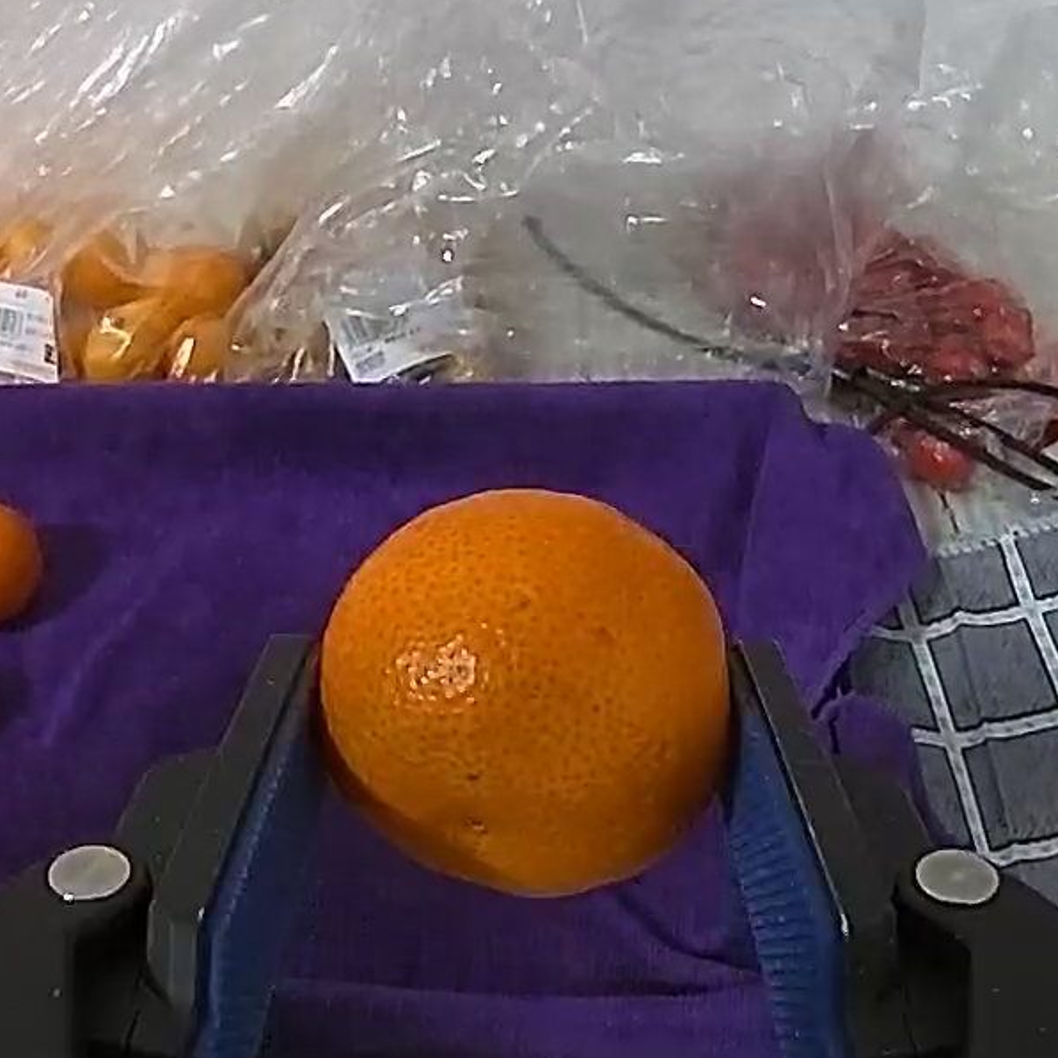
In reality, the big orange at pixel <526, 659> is 4 centimeters wide.
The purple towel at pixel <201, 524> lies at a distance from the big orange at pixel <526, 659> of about 28 centimeters.
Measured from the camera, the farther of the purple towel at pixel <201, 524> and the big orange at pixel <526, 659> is the purple towel.
